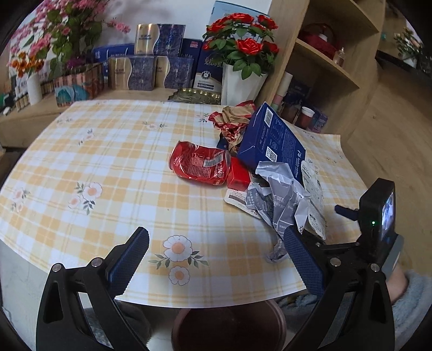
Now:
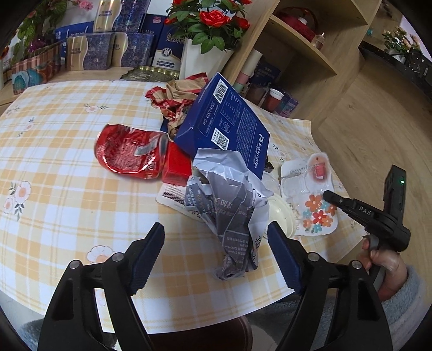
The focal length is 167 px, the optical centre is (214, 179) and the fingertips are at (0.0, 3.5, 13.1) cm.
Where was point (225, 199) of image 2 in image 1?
[280, 196]
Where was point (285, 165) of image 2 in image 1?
[319, 176]
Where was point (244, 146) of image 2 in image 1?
[287, 160]
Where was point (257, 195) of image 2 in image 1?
[299, 197]
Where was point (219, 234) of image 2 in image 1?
[274, 222]
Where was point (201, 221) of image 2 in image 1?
[257, 217]
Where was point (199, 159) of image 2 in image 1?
[260, 169]
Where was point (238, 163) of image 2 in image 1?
[286, 171]
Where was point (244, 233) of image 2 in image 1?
[291, 223]
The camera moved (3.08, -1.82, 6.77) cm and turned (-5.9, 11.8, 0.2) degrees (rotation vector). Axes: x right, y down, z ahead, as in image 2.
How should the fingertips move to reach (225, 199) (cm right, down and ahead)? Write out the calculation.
Same point in image 1: (280, 196)
Lens distortion: small
Corrected for the turn = (280, 196) rotated by (5.9, -11.8, -0.2) degrees = (243, 178)
Parallax in y = 178 - 199 = -21 px
Pixels from centre = 178 - 179 = -1 px
Depth = (focal length * move down - pixels from centre * move ahead) / parallax = (167 * (-1.82) - (-1) * 6.77) / (-21) = (-303.94 - (-6.77)) / (-21) = -297.17 / (-21) = 14.2 cm
Right of the camera = (x - centre x) * depth / focal length = (225 - 214) * 14.2 / 167 = 0.9 cm
Down from the camera = (y - centre y) * depth / focal length = (199 - 179) * 14.2 / 167 = 1.7 cm
From the fingertips = (right, down, depth) - fingertips = (0.9, 1.7, 14.2) - (0.0, 3.5, 13.1) = (0.9, -1.8, 1.1) cm
Between the fingers? maybe
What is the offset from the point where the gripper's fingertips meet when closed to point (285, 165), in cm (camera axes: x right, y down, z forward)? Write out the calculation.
Same point in image 1: (319, 176)
Lens distortion: too large to triangulate
Estimated depth ~ 34.2 cm
Right of the camera ~ 15.4 cm
Down from the camera ~ -3.1 cm
From the fingertips = (right, down, depth) - fingertips = (15.4, -3.1, 34.2) - (0.0, 3.5, 13.1) = (15.4, -6.6, 21.1) cm
Between the fingers? no
